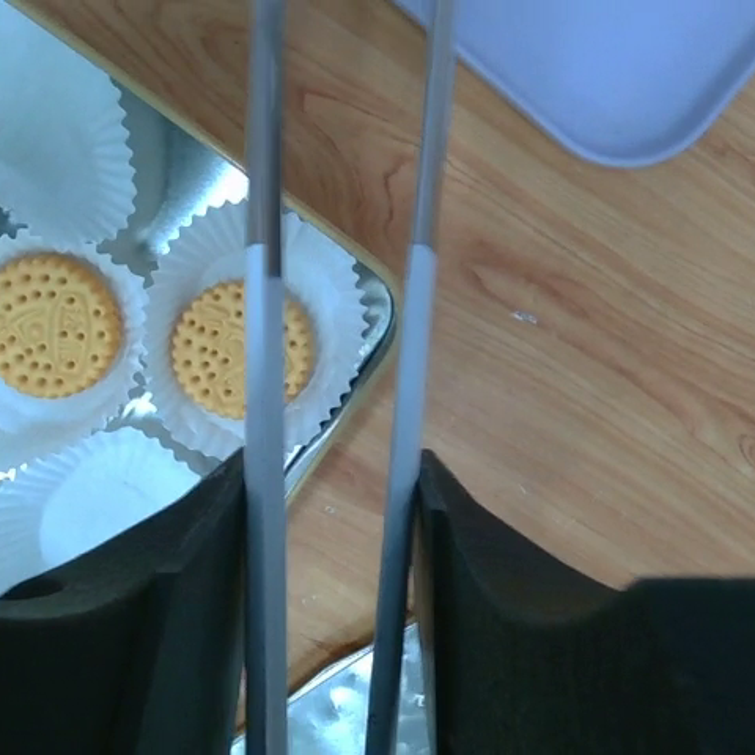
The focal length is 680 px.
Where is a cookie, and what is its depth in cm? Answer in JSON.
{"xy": [47, 318], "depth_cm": 23.0}
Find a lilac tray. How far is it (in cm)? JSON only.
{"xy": [622, 71], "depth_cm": 23.3}
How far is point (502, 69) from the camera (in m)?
0.232
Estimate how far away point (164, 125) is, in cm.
22.6
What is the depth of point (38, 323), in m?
0.230
